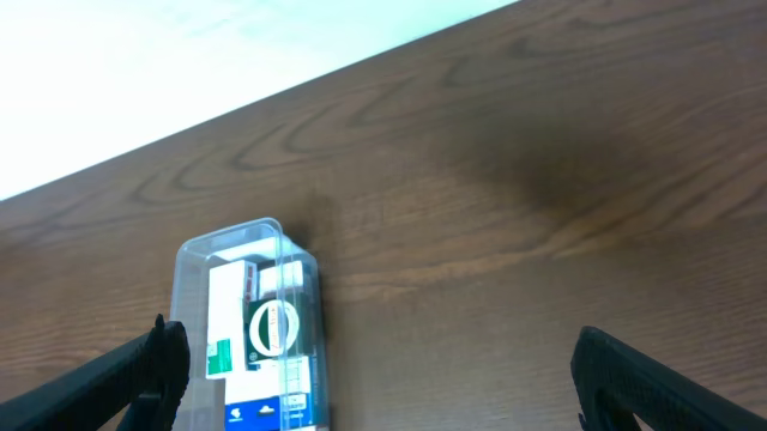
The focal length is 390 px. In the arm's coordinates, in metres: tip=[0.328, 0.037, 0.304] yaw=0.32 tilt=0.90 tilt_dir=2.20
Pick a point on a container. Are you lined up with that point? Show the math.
Container: at (254, 241)
Where the gripper would land if lowered straight down: (500, 376)
Gap right in the picture: about -0.245 m
Gap up in the picture: about 0.139 m
Picture right, in the arm's axes = (cos(yaw), sin(yaw)) = (cos(0.32), sin(0.32)) = (0.949, 0.315)
Picture up, in the arm's axes = (-sin(yaw), cos(yaw)) = (-0.315, 0.949)
Move = gap right * picture right + gap up * picture up = -0.245 * (0.949, 0.315) + 0.139 * (-0.315, 0.949) = (-0.276, 0.055) m
Target = tip + move = (0.328, 0.037) + (-0.276, 0.055) = (0.052, 0.092) m
Distance to move = sqrt((-0.276)^2 + 0.055^2) = 0.281 m
Lined up (within 0.02 m)? 0.281 >= 0.02, so no
